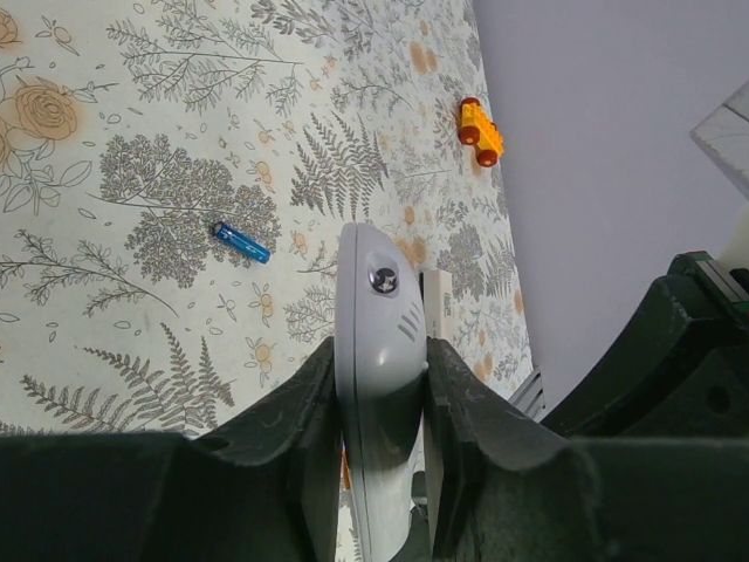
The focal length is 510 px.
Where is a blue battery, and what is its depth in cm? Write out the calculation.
Position in the image: (228, 234)
Endpoints: (215, 227), (267, 259)
Size in the image = √((267 - 215)² + (259 - 227)²) = 61 px
True size ≈ 4.2 cm
Depth = focal length · true size / size in the image = 510 · 4.2 / 61 = 35.1 cm
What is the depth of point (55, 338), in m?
0.235
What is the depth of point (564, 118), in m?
0.788
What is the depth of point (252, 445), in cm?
7.3
